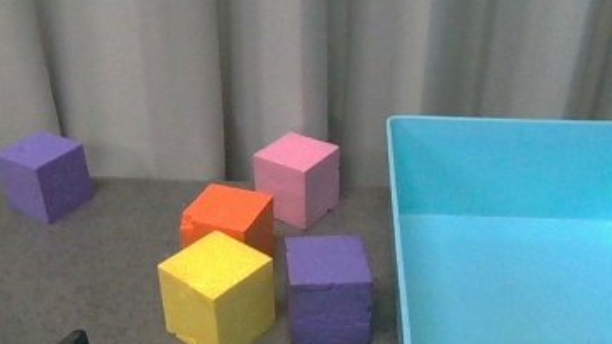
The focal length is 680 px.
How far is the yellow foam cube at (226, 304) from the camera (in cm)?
48.9
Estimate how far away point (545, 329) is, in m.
0.507
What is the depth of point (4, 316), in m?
0.529
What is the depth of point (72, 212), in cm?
66.3
